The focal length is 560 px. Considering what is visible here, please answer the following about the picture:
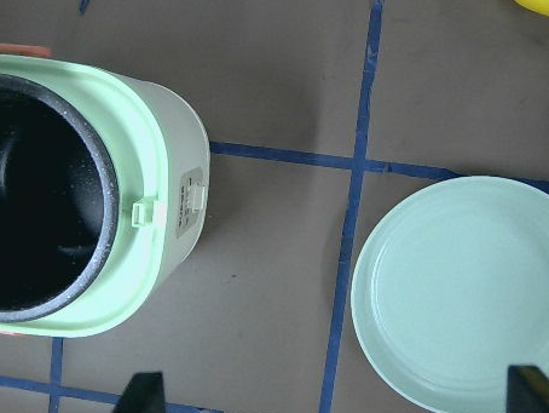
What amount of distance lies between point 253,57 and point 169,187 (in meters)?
0.180

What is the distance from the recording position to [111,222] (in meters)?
0.316

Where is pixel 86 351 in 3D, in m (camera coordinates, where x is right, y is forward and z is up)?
(-0.170, 0.522, -0.131)

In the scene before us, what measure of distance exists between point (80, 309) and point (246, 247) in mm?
170

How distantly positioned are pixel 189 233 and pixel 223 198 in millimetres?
80

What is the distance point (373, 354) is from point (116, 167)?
0.273 meters

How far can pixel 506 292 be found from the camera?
463 mm

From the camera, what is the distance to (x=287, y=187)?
0.477 m

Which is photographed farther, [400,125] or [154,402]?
[400,125]

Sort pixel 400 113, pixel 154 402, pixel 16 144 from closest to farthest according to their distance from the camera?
1. pixel 154 402
2. pixel 16 144
3. pixel 400 113

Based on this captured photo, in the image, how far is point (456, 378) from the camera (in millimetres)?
478

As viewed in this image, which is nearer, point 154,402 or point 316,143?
point 154,402

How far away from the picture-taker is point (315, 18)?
1.480 ft

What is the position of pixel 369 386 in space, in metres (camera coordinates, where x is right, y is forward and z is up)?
(0.083, 0.497, -0.158)

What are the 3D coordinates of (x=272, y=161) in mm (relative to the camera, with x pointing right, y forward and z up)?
(-2, 474, 38)

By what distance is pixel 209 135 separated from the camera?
1.565ft

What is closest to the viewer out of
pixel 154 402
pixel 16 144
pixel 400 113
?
pixel 154 402

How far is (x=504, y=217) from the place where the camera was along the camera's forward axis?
0.450m

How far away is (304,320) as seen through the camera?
494 millimetres

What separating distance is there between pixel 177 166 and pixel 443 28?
250 mm

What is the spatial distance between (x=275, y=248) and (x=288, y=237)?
0.015m

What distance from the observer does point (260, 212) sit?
1.584 ft
